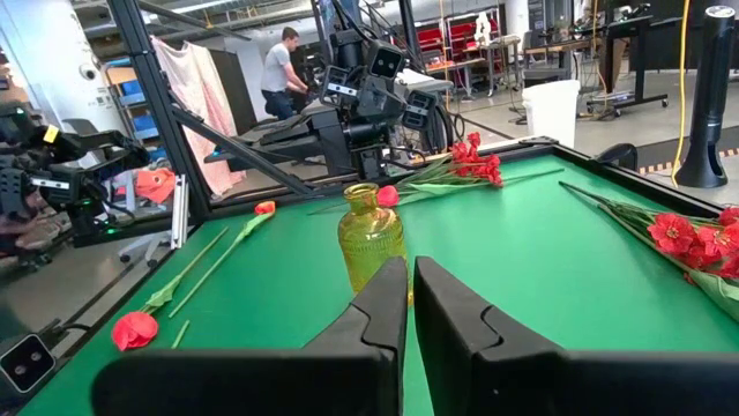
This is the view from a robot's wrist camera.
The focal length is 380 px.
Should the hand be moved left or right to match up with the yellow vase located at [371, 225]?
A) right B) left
B
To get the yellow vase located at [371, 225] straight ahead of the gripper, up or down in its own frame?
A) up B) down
B
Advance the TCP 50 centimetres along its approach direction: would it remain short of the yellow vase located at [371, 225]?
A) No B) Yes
A
